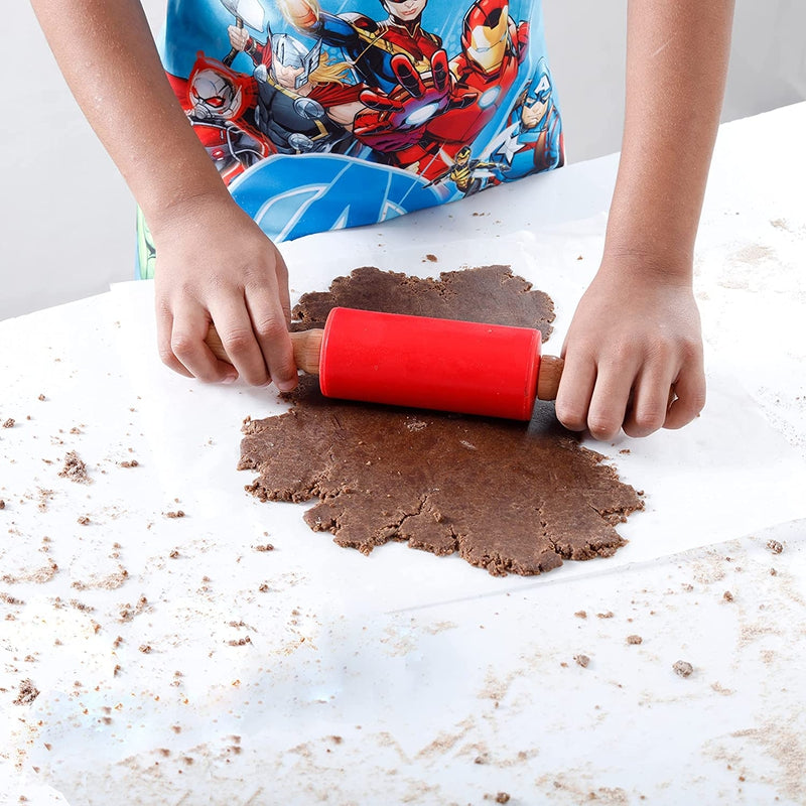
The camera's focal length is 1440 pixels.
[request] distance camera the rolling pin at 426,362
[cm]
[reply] About 72.3cm
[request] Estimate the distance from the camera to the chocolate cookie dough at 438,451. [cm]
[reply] About 72.0cm
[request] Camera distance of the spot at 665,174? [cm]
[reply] About 73.9cm
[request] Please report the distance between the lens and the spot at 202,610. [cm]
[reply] About 64.7cm
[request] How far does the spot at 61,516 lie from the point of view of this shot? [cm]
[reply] About 68.7cm
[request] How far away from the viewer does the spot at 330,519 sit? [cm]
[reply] About 68.7cm
